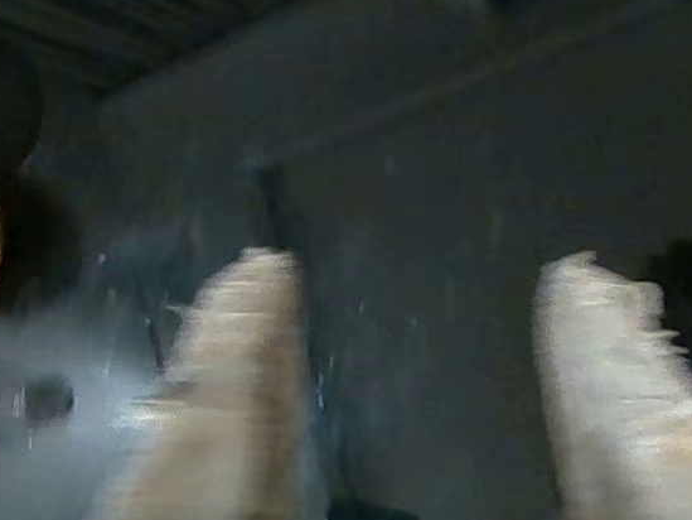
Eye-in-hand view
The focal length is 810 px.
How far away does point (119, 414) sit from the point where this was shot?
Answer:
Point (119, 414) sits about 29.3 cm away.
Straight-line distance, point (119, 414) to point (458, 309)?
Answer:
13.3 cm
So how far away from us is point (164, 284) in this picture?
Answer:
Point (164, 284) sits about 28.6 cm away.
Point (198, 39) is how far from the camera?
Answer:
Close to 28.5 cm.
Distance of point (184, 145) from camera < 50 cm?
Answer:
yes
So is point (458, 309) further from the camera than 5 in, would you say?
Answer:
yes
